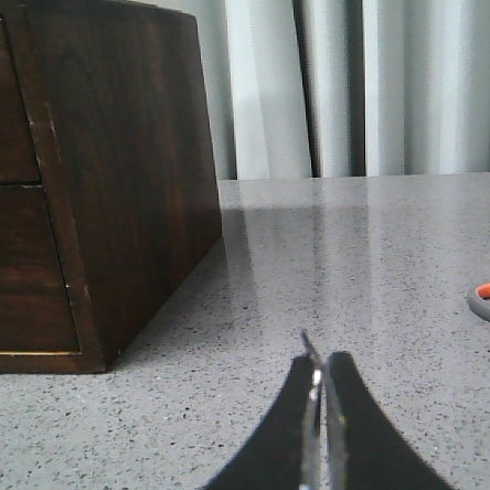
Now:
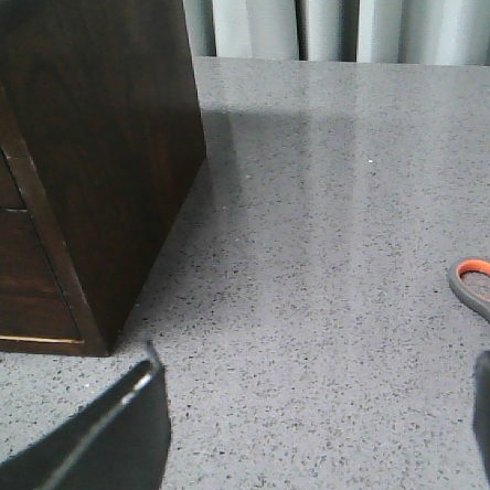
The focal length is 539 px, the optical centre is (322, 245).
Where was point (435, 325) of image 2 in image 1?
[457, 337]
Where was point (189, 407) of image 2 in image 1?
[187, 409]
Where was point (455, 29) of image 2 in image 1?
[454, 141]
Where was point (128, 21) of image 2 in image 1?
[154, 71]
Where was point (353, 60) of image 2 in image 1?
[363, 175]
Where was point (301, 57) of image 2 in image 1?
[315, 176]
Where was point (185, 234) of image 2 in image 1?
[197, 285]
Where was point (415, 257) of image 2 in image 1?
[431, 291]
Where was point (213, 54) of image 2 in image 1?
[234, 178]
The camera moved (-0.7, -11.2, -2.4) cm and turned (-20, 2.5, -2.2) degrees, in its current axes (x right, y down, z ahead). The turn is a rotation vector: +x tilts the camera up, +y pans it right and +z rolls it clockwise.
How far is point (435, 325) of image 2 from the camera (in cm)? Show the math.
Match in image 1: (457, 337)
Lens distortion: small
Without the rotation = (457, 337) rotated by (20, -2.5, 2.2) degrees = (432, 152)
Disparity in y = 152 - 325 = -173 px
Pixels from centre = 152 - 245 = -93 px
Depth = (focal length × move down - pixels from centre × move ahead) / disparity = (539 × (-11.2) - (-93) × (-2.4)) / (-173) = (-6036.8 - 223.2) / (-173) = -6260 / (-173) = 36.2 cm
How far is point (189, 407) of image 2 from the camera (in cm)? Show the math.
Match in image 1: (187, 409)
Lens distortion: small
Without the rotation = (187, 409) rotated by (20, -2.5, 2.2) degrees = (165, 211)
Disparity in y = 211 - 407 = -196 px
Pixels from centre = 211 - 245 = -34 px
Depth = (focal length × move down - pixels from centre × move ahead) / disparity = (539 × (-11.2) - (-34) × (-2.4)) / (-196) = (-6036.8 - 81.6) / (-196) = -6118.4 / (-196) = 31.2 cm
